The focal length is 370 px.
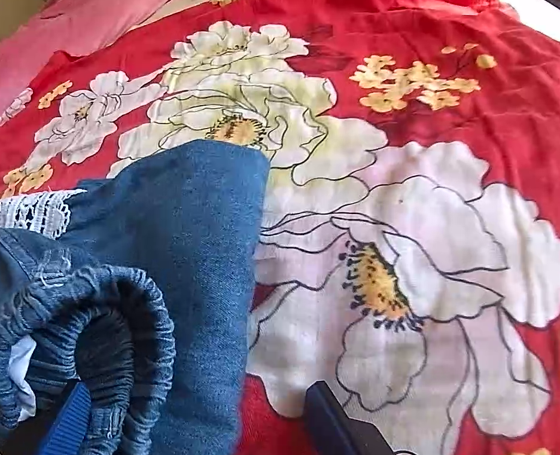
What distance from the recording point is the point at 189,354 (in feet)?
0.347

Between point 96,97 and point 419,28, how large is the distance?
319mm

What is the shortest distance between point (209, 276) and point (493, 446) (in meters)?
0.108

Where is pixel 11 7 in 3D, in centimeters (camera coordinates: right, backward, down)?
(-176.9, -180.3, -176.7)

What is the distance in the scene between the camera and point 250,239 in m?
0.131

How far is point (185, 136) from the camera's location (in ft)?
0.765

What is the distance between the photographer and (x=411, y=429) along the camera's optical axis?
0.093 metres

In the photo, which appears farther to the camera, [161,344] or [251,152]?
[251,152]

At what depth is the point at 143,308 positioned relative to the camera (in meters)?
0.098

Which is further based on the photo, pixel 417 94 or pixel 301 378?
pixel 417 94

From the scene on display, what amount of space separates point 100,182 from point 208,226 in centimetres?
10.0

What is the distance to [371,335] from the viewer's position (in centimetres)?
11.5

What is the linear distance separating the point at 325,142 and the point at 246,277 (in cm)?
10.5

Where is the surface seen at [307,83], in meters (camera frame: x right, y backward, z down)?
(0.023, -0.251, -0.104)

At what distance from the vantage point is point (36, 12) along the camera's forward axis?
186.9 centimetres

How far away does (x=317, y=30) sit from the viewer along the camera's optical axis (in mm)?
324

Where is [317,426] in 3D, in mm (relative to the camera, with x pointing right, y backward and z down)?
(13, -90, 53)

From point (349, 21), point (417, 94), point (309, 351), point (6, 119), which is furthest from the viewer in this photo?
point (6, 119)

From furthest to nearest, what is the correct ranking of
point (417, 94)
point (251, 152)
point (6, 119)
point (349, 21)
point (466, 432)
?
1. point (6, 119)
2. point (349, 21)
3. point (417, 94)
4. point (251, 152)
5. point (466, 432)

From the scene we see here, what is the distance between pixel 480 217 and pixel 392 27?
249 millimetres

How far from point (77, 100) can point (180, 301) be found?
12.98 inches

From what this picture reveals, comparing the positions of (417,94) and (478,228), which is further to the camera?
(417,94)

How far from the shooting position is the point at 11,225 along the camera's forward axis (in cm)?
15.5
